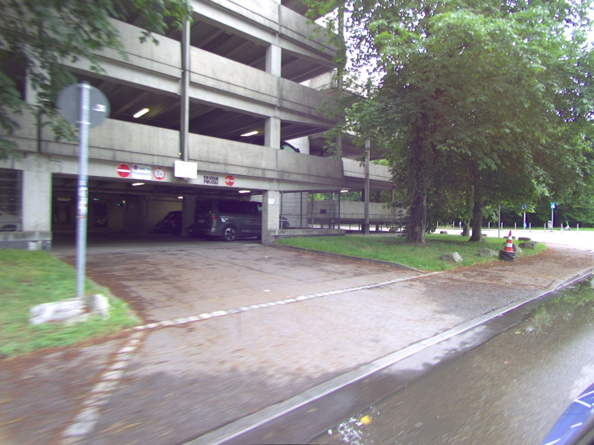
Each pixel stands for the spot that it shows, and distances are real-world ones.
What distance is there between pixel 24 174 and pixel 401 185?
1631 cm

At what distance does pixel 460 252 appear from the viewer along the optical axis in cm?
1346

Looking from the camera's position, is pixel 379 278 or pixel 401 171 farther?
pixel 401 171

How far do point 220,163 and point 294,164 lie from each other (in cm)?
356

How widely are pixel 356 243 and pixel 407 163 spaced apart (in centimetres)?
620

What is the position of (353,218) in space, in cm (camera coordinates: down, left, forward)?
(-29, -403, 2621)

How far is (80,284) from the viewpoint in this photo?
5.87 metres

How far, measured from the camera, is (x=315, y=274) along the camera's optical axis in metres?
8.37

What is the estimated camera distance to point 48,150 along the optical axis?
9.49 meters

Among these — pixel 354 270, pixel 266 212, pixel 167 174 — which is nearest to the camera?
pixel 354 270

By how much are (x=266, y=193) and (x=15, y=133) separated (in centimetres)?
824

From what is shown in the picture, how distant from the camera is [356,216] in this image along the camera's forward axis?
26.1 metres

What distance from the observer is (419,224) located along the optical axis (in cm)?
1485

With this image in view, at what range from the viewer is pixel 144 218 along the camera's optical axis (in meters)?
23.9

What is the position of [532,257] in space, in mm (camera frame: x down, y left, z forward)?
(1241, -8700, 13809)

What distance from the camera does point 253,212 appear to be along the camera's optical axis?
1762cm

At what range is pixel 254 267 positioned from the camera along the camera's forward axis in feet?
29.8

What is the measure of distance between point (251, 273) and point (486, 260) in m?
7.96

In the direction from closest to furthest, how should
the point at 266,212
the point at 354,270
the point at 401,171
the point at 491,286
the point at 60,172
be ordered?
1. the point at 491,286
2. the point at 354,270
3. the point at 60,172
4. the point at 266,212
5. the point at 401,171

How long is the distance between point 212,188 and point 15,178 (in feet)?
35.2

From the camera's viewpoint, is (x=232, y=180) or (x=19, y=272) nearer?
(x=19, y=272)

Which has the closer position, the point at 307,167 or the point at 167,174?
the point at 167,174

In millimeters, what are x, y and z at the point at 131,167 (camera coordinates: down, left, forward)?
(-1617, 5050, 11097)
